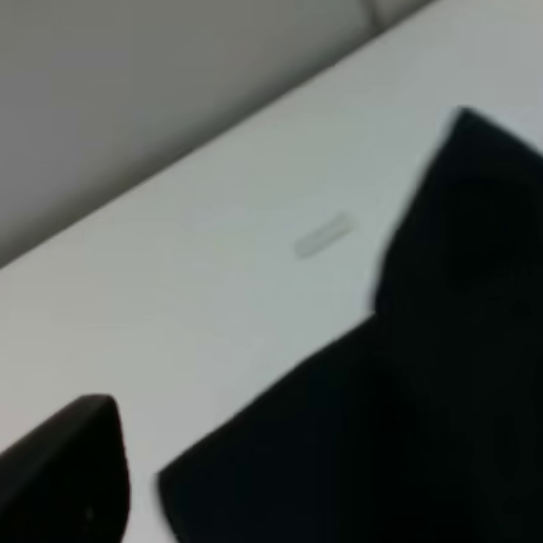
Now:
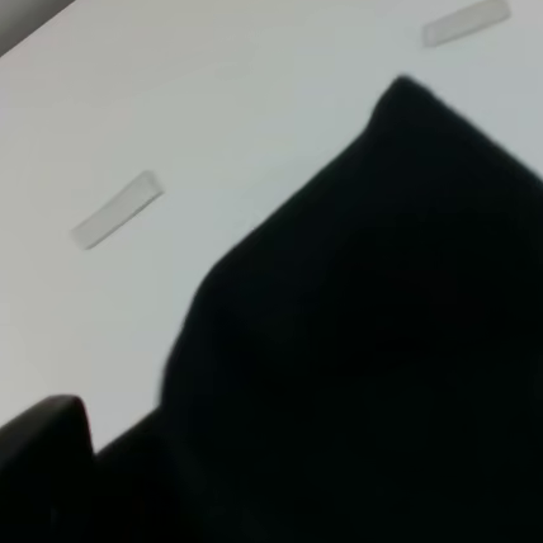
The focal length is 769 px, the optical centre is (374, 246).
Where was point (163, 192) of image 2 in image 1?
[352, 229]
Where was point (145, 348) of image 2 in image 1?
[337, 324]
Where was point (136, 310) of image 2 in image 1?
[332, 300]
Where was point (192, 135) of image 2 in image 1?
[375, 192]
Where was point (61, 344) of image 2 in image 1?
[279, 318]
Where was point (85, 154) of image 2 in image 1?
[298, 199]
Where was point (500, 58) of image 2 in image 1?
out of view
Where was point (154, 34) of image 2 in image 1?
[349, 123]
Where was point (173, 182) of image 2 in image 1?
[360, 221]
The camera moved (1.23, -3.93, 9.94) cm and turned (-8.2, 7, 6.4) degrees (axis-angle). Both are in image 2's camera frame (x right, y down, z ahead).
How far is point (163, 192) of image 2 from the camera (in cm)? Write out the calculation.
Match in image 1: (352, 229)
Lens distortion: small
Corrected for the turn = (352, 229) rotated by (8.2, -7, -6.4) degrees = (248, 125)
Parallax in x = 248 − 163 = 85 px
Pixels from centre = 248 − 374 = -126 px
Depth = (focal length × move right − pixels from centre × move ahead) ÷ parallax = (769 × 1.23 − (-126) × 9.94) ÷ 85 = (945.87 − (-1252.44)) ÷ 85 = 2198.31 ÷ 85 = 25.9 cm
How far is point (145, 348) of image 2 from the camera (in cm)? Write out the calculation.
Match in image 1: (337, 324)
Lens distortion: small
Corrected for the turn = (337, 324) rotated by (8.2, -7, -6.4) degrees = (245, 223)
Parallax in y = 223 − 348 = -125 px
Pixels from centre = 223 − 246 = -23 px
Depth = (focal length × move down − pixels from centre × move ahead) ÷ parallax = (769 × (-3.93) − (-23) × 9.94) ÷ (-125) = (-3022.17 − (-228.62)) ÷ (-125) = -2793.55 ÷ (-125) = 22.3 cm
